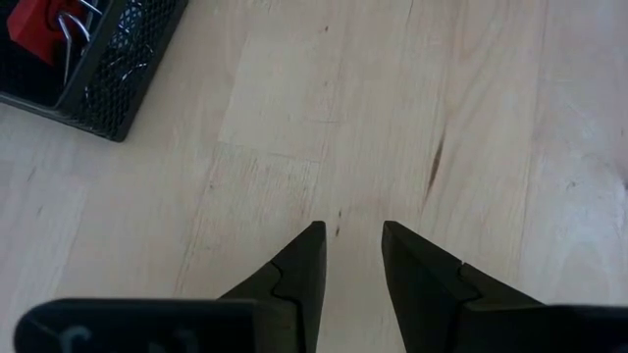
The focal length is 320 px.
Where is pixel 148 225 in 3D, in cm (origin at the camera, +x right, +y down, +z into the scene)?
(-7.1, 1.9, 13.3)

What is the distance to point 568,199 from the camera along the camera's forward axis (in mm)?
142

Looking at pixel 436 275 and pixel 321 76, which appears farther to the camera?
pixel 321 76

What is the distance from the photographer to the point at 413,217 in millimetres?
138

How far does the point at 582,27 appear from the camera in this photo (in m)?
0.158

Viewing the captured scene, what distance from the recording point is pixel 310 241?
8.6 cm

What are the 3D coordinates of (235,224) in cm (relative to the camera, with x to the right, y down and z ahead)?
(-3.4, 1.9, 13.4)

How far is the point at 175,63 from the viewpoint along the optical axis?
0.479 ft

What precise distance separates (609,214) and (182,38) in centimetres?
21.2

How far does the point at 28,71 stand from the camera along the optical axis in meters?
0.125

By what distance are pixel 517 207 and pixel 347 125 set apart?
84mm

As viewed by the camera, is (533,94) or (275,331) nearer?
(275,331)

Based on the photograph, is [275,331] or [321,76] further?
[321,76]

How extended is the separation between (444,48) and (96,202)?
172 millimetres

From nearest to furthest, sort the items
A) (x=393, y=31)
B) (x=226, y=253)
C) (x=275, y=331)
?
(x=275, y=331), (x=226, y=253), (x=393, y=31)

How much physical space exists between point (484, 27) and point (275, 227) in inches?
5.52

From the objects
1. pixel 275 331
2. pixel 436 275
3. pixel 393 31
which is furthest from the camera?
pixel 393 31

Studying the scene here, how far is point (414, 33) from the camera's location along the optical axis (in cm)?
15.4

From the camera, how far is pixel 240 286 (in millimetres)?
63

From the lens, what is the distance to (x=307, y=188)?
13.8 cm

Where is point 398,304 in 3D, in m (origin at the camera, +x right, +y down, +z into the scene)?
(0.023, 0.035, 0.088)

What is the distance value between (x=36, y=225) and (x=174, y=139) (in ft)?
0.215

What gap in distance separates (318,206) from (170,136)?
7.2 cm
